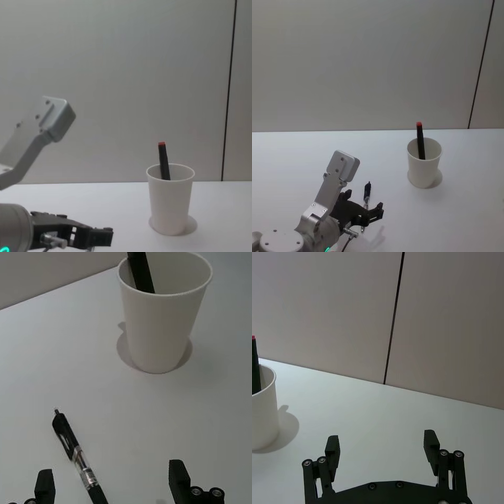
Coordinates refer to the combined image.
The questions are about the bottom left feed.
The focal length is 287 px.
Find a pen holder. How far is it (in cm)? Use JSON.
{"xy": [164, 311], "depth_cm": 25.8}
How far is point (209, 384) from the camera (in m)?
0.318
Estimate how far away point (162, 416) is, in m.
0.293
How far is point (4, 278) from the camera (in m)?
0.413
